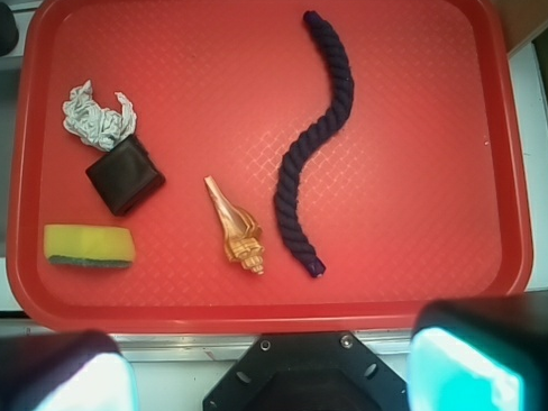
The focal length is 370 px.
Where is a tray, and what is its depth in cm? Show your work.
Pixel: (414, 211)
Opposite edges: (14, 155), (519, 144)
Size in pixels = sqrt((519 - 14)**2 + (155 - 144)**2) = 505 px
True size ~ 40.5 cm
Depth = focal length * true size / size in pixels = 370 * 40.5 / 505 = 29.7 cm
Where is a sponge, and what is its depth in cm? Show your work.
Pixel: (100, 246)
Opposite edges: (44, 244), (134, 248)
Size in pixels = sqrt((134 - 44)**2 + (248 - 244)**2) = 90 px
True size ~ 6.4 cm
Depth = focal length * true size / size in pixels = 370 * 6.4 / 90 = 26.3 cm
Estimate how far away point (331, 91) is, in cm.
30.7
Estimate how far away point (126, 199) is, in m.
0.270
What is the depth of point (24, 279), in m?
0.275
